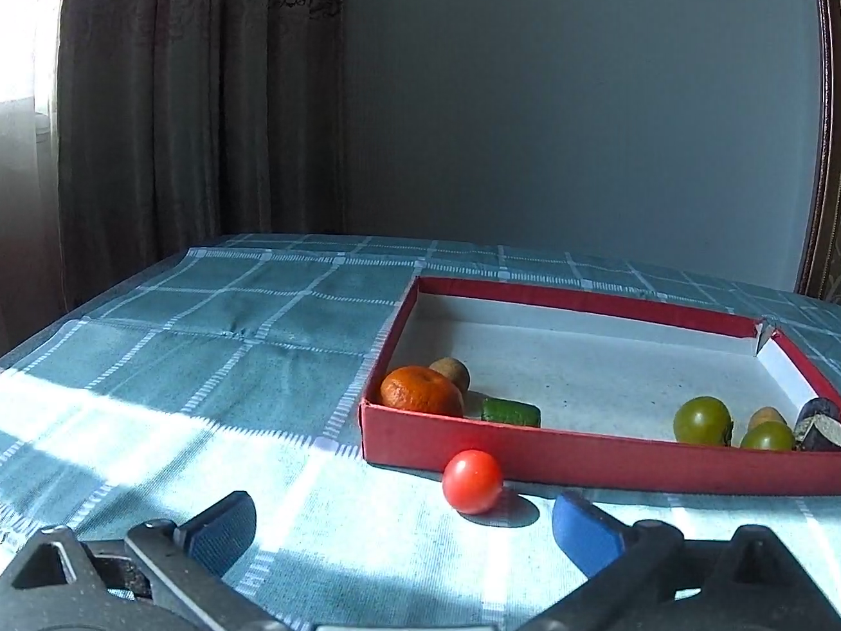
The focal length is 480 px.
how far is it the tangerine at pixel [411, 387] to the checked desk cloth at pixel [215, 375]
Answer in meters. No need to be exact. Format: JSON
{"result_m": 0.14}
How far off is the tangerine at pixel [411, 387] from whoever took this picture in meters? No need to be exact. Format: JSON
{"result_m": 0.23}
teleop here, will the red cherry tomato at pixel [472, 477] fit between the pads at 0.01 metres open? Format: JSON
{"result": false}
